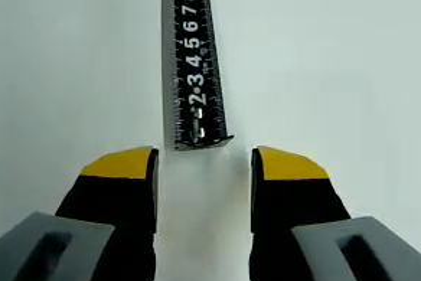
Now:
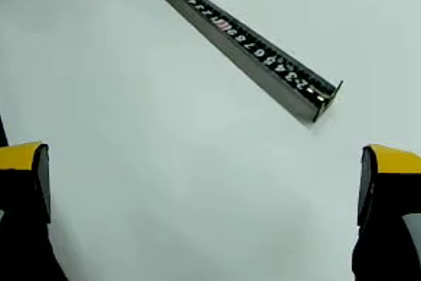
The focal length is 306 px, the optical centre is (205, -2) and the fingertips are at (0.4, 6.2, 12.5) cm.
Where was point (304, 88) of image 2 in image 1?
[195, 106]
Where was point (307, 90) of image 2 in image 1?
[198, 113]
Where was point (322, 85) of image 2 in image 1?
[216, 122]
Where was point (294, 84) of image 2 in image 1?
[190, 92]
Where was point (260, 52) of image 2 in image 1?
[191, 26]
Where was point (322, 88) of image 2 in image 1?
[213, 124]
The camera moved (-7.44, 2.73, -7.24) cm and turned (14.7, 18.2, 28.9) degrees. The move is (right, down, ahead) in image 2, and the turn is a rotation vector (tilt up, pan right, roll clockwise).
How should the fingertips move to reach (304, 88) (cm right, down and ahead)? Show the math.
Same point in image 1: (195, 106)
Lens distortion: large, but it has little effect on this depth
With the camera's turn undone = (195, 106) rotated by (-14.7, -18.2, -28.9) degrees = (176, 224)
Shift in y = 224 - 88 = 136 px
Pixels from centre = 224 - (-2) = 226 px
Depth = (focal length * move down - pixels from centre * move ahead) / shift = (306 * 2.73 - 226 * (-7.24)) / 136 = (835.38 - (-1636.24)) / 136 = 2471.62 / 136 = 18.2 cm
Right of the camera ~ 6.3 cm
Down from the camera ~ 5.8 cm
From the fingertips = (right, down, depth) - fingertips = (6.3, 5.8, 18.2) - (0.4, 6.2, 12.5) = (5.9, -0.4, 5.7) cm
Would closing now pinch that exact spot? no
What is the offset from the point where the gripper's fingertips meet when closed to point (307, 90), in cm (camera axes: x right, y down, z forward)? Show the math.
Same point in image 1: (198, 113)
Lens distortion: large, but it has little effect on this depth
With the camera's turn undone = (198, 113) rotated by (-14.7, -18.2, -28.9) degrees = (183, 230)
Shift in y = 230 - 90 = 140 px
Pixels from centre = 230 - (-2) = 232 px
Depth = (focal length * move down - pixels from centre * move ahead) / shift = (306 * 2.73 - 232 * (-7.24)) / 140 = (835.38 - (-1679.68)) / 140 = 2515.06 / 140 = 18.0 cm
Right of the camera ~ 6.5 cm
Down from the camera ~ 5.8 cm
From the fingertips = (right, down, depth) - fingertips = (6.5, 5.8, 18.0) - (0.4, 6.2, 12.5) = (6.1, -0.4, 5.5) cm
Would closing now pinch that exact spot? no
